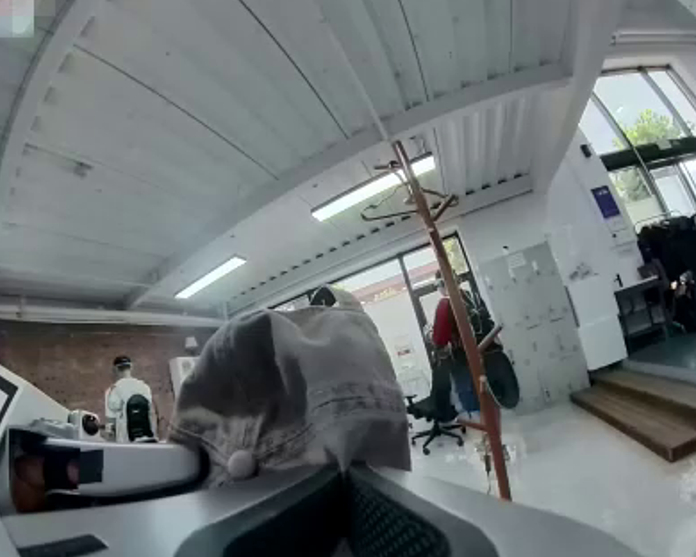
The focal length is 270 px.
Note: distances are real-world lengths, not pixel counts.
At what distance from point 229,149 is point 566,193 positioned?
4.075 metres

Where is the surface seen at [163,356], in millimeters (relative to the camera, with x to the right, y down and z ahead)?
(-2963, 1134, 3674)

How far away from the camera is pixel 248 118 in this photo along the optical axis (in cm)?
183.5

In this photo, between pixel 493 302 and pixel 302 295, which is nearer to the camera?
pixel 493 302

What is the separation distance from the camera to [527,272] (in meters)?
2.848

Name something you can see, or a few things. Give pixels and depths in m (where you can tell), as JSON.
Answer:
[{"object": "coat rack", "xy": [470, 343], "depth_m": 0.668}, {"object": "cap", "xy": [291, 390]}]

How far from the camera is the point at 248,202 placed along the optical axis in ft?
8.488

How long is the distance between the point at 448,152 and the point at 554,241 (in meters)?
1.826

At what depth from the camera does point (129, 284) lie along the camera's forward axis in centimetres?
303.1

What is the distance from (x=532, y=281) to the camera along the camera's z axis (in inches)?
110.27

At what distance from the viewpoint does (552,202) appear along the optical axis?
125.39 inches

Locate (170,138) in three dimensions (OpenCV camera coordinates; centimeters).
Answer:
(-128.0, -107.0, 171.8)

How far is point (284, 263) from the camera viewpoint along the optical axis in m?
4.273

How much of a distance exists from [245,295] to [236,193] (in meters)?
2.656

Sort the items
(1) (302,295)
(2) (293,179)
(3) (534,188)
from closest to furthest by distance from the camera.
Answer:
(2) (293,179), (3) (534,188), (1) (302,295)

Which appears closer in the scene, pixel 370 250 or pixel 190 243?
pixel 190 243

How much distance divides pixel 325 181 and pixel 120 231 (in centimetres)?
217.0

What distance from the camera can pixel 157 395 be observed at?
3313 mm
